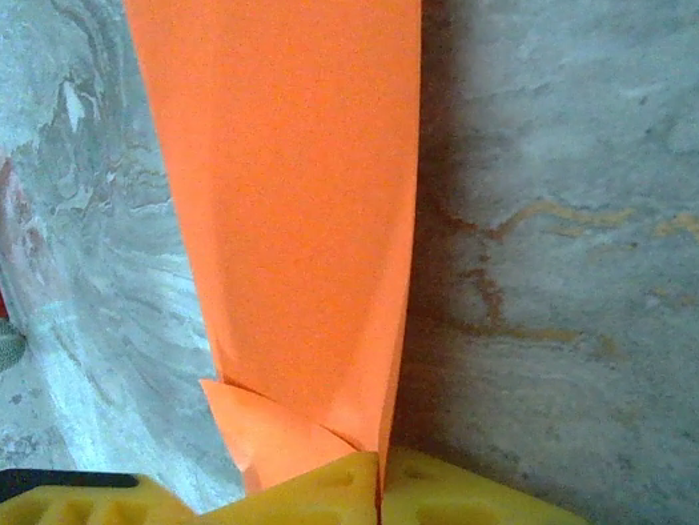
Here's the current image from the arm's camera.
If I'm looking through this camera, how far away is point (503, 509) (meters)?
About 0.067 m

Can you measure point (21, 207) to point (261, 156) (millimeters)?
About 307 mm

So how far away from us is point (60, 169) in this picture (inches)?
About 9.6 in

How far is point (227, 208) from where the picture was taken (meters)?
About 0.121 m

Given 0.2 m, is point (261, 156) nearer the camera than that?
Yes

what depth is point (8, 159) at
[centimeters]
About 33.8 cm

